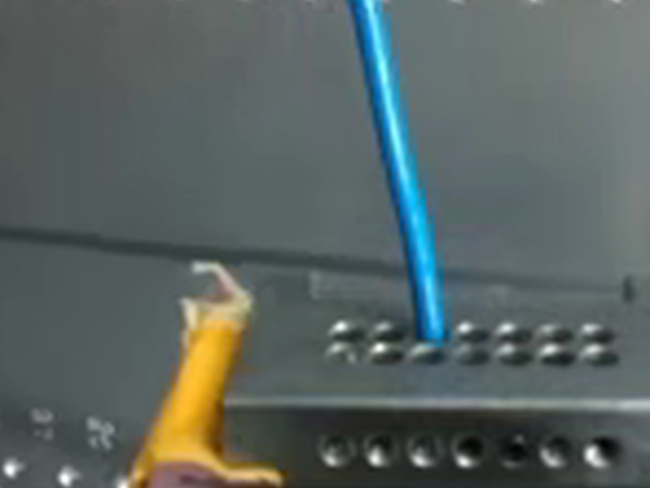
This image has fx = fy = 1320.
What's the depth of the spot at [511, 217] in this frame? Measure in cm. It's roughly 32 cm from the lens.
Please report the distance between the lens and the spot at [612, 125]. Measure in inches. The depth is 12 in.
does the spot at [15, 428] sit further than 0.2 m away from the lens Yes
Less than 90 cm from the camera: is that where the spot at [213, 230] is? Yes
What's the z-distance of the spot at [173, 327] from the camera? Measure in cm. Roughly 37 cm.
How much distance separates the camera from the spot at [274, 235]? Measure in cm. About 35 cm.
